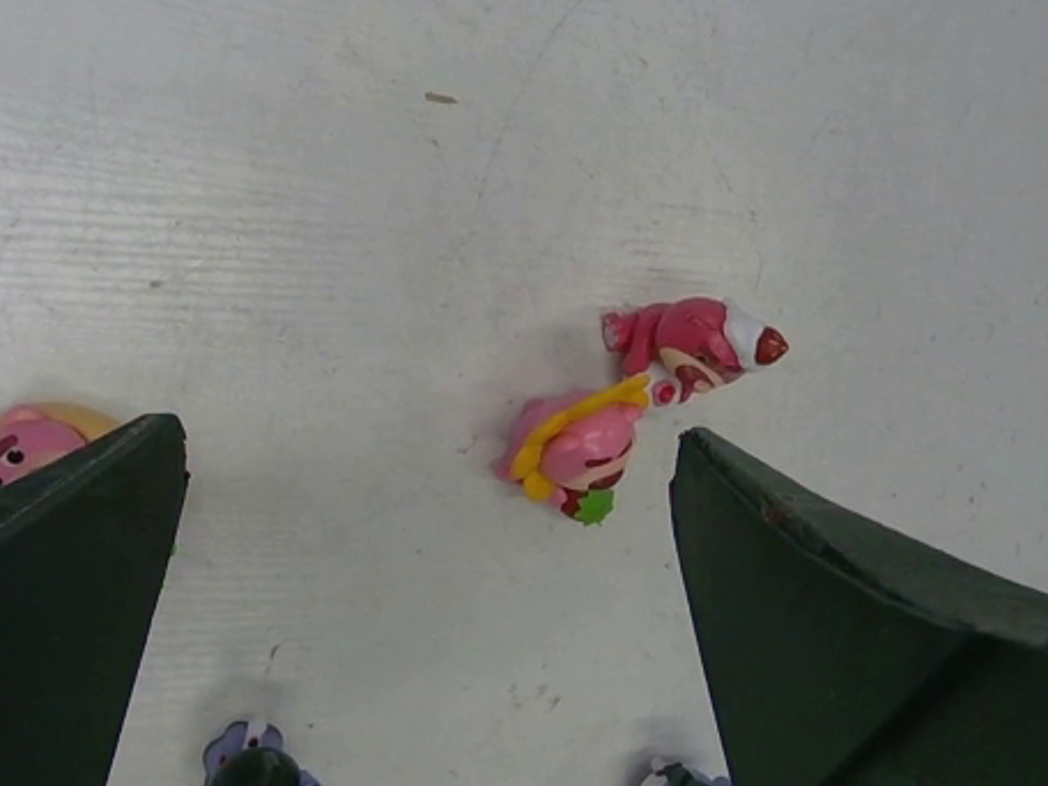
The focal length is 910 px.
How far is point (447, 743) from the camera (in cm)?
33.9
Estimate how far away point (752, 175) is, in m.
0.386
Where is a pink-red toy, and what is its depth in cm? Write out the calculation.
Position in the image: (706, 341)
Edges: (623, 361), (777, 333)
Apparent size = sqrt((777 - 623)^2 + (361 - 333)^2) = 157 px
Actual size: about 5.9 cm
Depth = focal length * actual size / apparent size = 910 * 5.9 / 157 = 34.2 cm
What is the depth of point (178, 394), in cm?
30.6
